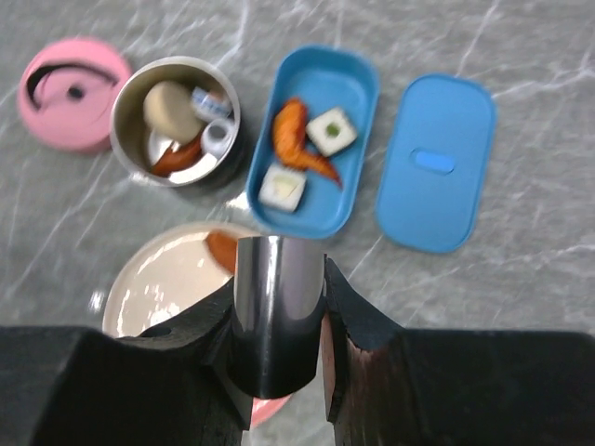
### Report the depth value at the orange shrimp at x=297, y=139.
Close to 36.8 centimeters.

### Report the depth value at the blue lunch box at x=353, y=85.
Close to 39.1 centimeters.

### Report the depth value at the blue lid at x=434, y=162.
Close to 38.0 centimeters.

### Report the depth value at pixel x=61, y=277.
Close to 38.2 centimeters.

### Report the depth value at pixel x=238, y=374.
Close to 8.8 centimeters.

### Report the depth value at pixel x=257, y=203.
Close to 36.2 centimeters.

